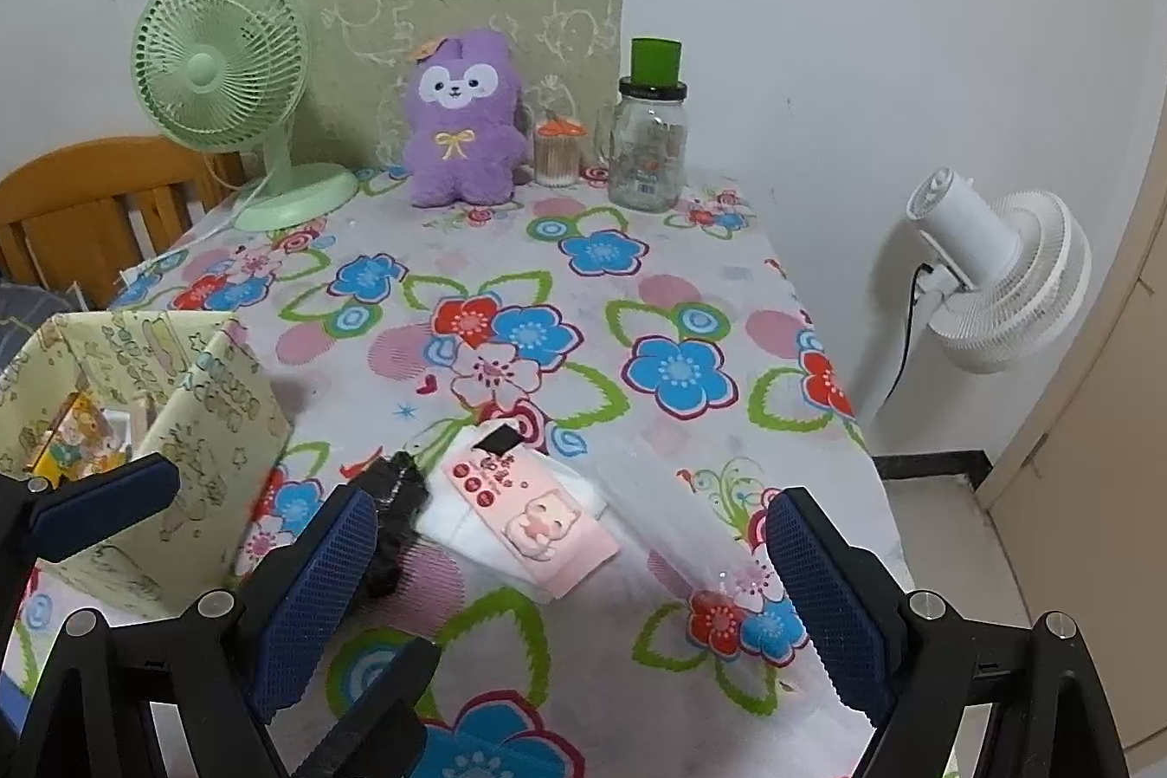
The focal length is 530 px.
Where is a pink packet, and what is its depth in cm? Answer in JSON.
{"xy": [538, 521], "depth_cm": 24.3}
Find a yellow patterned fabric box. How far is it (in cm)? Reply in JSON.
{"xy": [220, 424], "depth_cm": 23.3}
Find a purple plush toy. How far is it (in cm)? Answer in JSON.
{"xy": [466, 146], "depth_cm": 54.4}
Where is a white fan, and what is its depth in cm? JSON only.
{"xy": [1009, 283], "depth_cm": 50.9}
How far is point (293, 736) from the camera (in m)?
0.171
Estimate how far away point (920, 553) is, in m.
0.994
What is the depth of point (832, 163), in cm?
66.5
